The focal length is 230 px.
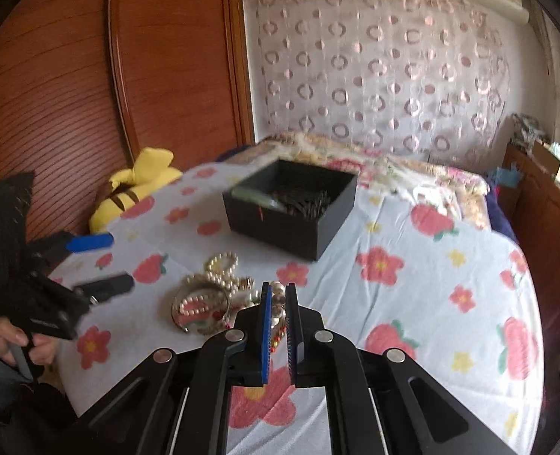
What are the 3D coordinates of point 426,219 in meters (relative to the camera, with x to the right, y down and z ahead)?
(0.218, -0.013, 0.294)

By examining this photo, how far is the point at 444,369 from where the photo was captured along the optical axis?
131 millimetres

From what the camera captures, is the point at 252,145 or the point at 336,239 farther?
the point at 252,145

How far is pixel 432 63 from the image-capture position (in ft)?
3.809

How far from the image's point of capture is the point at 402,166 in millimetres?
1084

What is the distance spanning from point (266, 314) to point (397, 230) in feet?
0.823

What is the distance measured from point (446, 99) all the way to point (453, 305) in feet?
6.376

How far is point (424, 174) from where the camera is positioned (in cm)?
101.7

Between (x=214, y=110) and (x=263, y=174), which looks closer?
(x=263, y=174)

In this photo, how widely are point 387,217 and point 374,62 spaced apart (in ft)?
6.002

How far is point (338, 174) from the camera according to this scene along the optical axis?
302mm

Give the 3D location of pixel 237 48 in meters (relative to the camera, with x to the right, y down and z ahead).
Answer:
(-0.245, -1.033, 1.025)

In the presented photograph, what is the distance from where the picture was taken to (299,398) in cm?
13.7

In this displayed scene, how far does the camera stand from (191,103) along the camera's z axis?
938mm

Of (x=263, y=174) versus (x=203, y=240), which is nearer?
(x=203, y=240)

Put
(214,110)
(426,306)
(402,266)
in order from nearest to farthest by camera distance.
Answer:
(426,306)
(402,266)
(214,110)

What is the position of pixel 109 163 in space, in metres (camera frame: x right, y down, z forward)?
(-0.654, -0.252, 0.689)

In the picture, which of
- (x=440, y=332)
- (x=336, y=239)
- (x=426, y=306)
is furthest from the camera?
(x=336, y=239)

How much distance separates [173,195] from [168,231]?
12.0 centimetres

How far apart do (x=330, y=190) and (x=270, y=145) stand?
3.441 ft

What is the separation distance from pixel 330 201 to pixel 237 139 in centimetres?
117.3

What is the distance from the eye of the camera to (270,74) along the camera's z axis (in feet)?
6.074

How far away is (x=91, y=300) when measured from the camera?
0.119m
